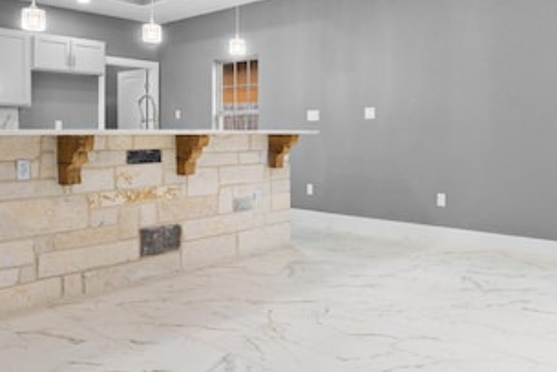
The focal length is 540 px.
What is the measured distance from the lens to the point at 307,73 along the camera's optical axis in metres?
6.34

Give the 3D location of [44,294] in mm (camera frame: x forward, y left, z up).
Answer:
(3191, 1350, -616)

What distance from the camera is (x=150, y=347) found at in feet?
8.59

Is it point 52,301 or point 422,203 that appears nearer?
point 52,301

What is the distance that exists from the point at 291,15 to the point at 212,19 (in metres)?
1.36

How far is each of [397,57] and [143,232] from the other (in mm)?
3255

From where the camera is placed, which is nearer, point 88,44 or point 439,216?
point 439,216

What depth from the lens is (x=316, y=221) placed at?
6.34 metres

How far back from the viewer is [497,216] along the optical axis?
496cm

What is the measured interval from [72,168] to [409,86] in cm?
354

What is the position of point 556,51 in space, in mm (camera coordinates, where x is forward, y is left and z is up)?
(4528, -2336, 1140)

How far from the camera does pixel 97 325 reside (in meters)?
2.90

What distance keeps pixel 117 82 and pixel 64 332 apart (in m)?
5.71

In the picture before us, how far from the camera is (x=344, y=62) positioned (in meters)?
5.98

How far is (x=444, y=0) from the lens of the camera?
5.13 m

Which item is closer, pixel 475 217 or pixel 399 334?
pixel 399 334

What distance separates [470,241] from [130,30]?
5433mm

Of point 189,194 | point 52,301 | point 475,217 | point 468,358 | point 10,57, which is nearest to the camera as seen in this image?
point 468,358

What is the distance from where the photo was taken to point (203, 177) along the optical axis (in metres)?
4.12

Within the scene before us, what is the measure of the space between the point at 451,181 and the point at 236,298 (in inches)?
108

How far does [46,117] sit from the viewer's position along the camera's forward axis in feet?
22.9

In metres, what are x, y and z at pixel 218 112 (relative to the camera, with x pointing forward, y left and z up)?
(7.44, 0.83, 1.04)

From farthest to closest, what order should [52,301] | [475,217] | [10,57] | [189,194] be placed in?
[10,57] > [475,217] > [189,194] > [52,301]
